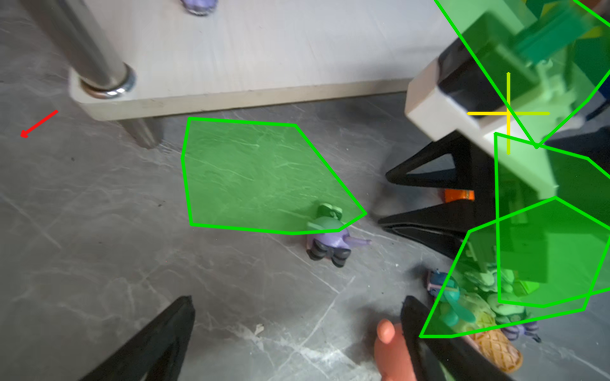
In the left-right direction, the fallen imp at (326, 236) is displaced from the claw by 2.4 centimeters right.
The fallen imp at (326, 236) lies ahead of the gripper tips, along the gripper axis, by 6.9 centimeters.
